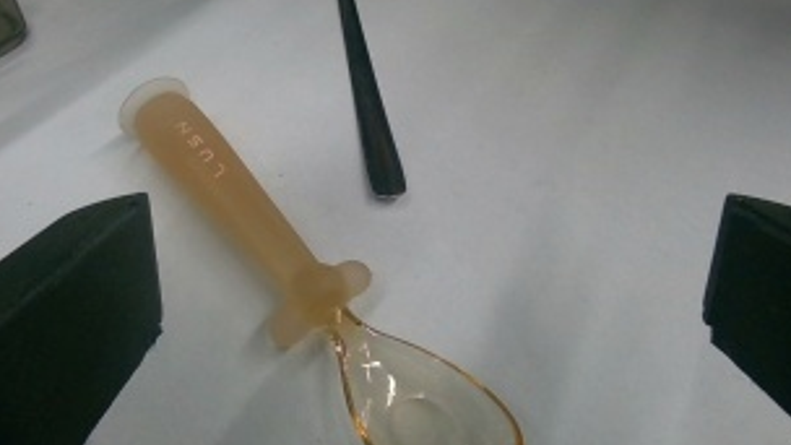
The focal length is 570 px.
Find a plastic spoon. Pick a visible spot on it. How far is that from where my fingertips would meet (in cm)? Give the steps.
Where the fingertips would meet: at (427, 211), depth ≈ 11.4 cm
Plastic spoon: at (438, 433), depth ≈ 12.6 cm
Ahead = object depth - fingertip depth = 12.6 - 11.4 = 1.2 cm
Right of the fingertips ≈ 0.3 cm
Down from the fingertips ≈ 5.0 cm
Total distance = √(ahead² + right² + down²) = √(1.2² + 0.3² + 5.0²) = 5.2 cm
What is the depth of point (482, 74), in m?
0.203
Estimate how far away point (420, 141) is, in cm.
17.9
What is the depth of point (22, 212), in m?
0.145
